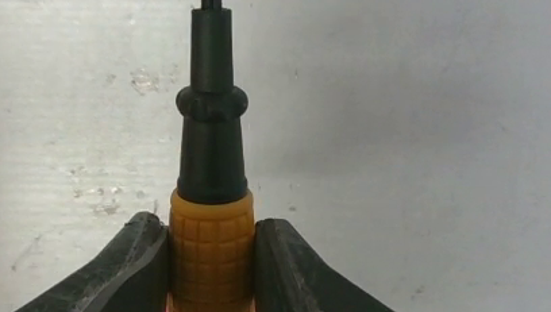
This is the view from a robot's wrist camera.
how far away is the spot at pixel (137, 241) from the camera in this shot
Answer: Maybe 11.6 centimetres.
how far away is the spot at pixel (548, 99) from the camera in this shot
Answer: Maybe 22.8 centimetres.
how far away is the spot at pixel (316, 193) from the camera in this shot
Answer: Maybe 23.4 centimetres.
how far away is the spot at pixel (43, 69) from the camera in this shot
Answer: Maybe 21.6 centimetres.
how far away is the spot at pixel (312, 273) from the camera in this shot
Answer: Maybe 10.2 centimetres.
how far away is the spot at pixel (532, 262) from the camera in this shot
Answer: Maybe 24.6 centimetres.
